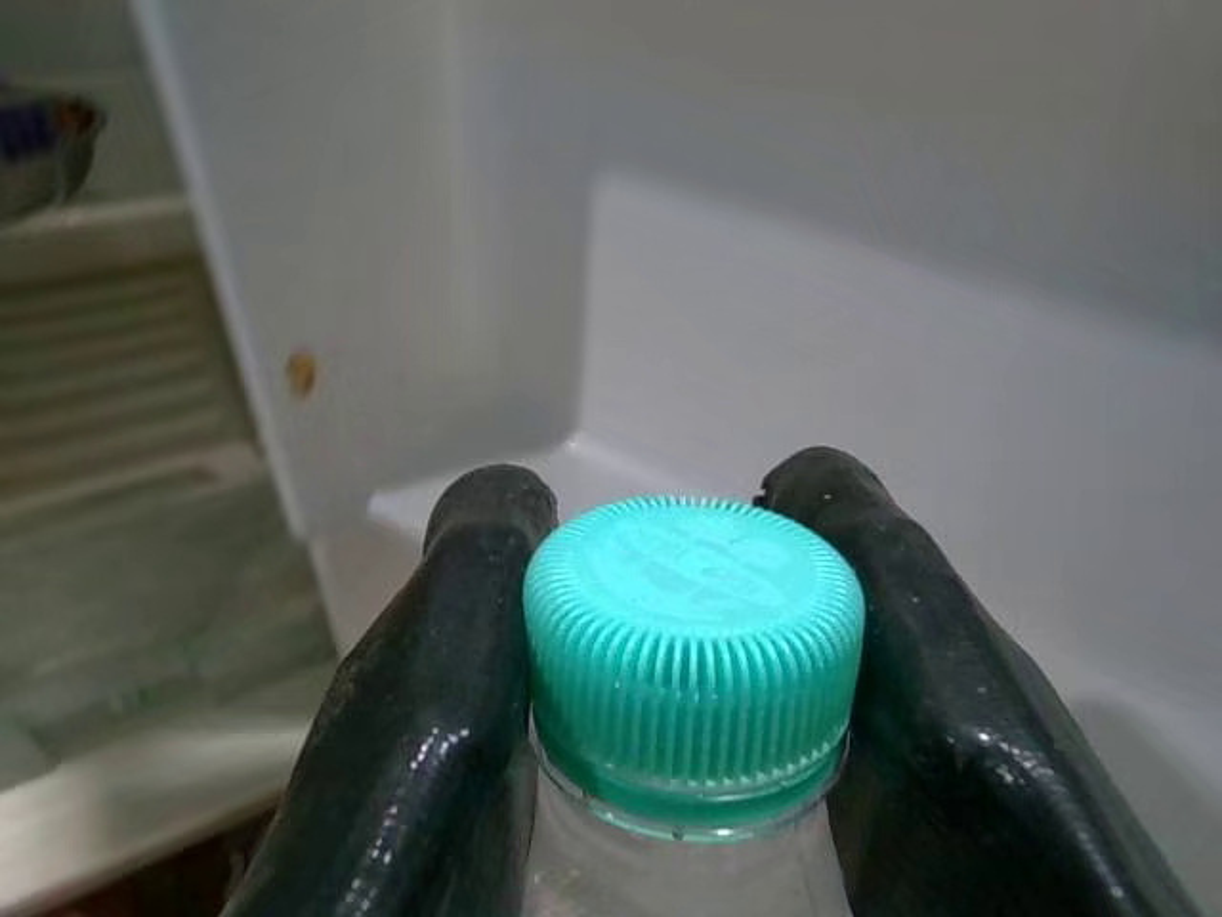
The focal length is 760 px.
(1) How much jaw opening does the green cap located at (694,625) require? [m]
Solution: Roughly 0.028 m
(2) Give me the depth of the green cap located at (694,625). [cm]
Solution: Roughly 6.2 cm
